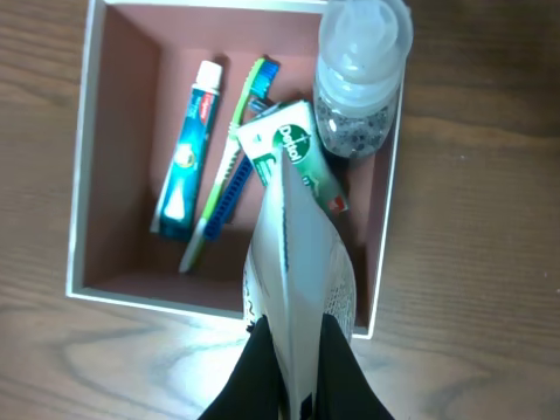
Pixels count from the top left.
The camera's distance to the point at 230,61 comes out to 0.310 meters.
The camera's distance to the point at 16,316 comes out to 0.353 meters.
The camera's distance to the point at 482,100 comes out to 0.287 meters.
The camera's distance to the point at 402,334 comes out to 0.305 meters.
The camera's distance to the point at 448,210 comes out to 0.295 meters.
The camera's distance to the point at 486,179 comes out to 0.290 meters.
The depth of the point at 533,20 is 0.279 meters.
